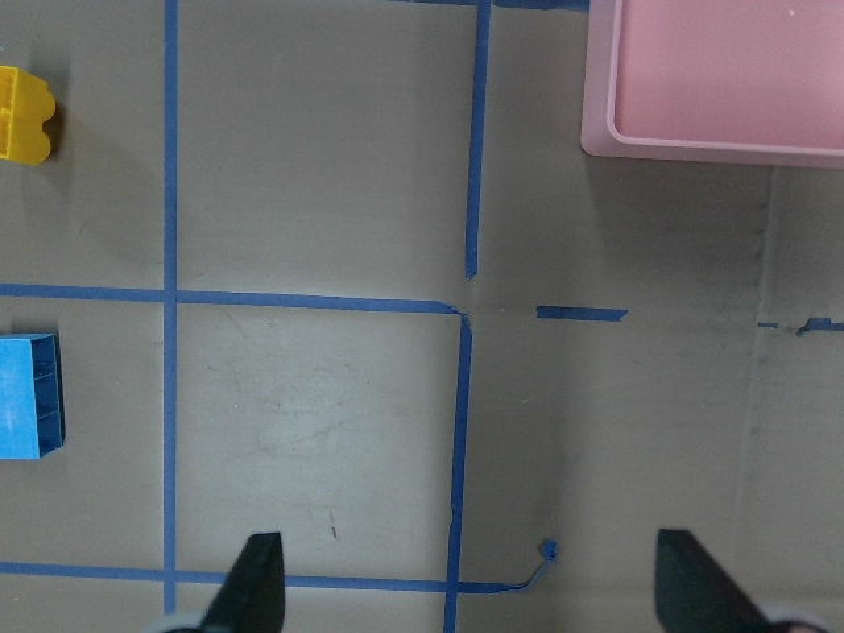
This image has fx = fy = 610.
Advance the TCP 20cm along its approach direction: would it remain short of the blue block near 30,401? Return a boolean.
true
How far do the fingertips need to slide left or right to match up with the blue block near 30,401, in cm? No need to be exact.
left: 32cm
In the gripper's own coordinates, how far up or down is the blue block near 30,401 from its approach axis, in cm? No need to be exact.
down: 4cm
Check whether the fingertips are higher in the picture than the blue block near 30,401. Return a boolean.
false
